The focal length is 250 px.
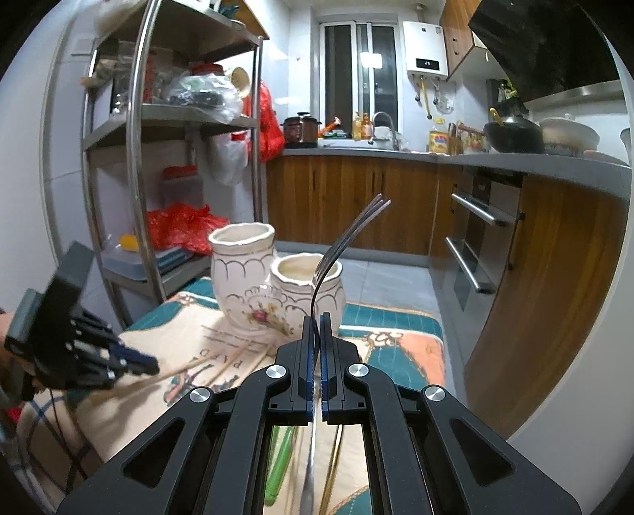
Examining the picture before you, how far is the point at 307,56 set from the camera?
63.99 inches

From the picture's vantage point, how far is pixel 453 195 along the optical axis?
92.2cm

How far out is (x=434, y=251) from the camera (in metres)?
1.464

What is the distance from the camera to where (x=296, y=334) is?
0.886ft

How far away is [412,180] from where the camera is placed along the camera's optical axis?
1450 mm

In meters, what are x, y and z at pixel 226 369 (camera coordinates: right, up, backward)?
(-0.105, -0.128, -0.249)

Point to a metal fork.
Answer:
[327, 262]

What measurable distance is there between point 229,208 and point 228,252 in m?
1.176

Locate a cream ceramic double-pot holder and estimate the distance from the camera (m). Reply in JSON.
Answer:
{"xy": [274, 278], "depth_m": 0.270}

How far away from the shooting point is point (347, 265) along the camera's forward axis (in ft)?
5.551

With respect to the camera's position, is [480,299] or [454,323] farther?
[454,323]

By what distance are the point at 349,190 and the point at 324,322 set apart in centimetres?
156.8

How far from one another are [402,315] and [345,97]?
2241 millimetres

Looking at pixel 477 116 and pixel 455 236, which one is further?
pixel 477 116

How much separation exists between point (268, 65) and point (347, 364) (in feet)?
6.825

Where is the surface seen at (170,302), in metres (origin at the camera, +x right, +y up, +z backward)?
(-0.252, -0.076, -0.366)

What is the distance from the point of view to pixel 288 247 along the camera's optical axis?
1.882m

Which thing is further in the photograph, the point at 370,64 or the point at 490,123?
the point at 370,64

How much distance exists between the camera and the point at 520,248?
432 mm
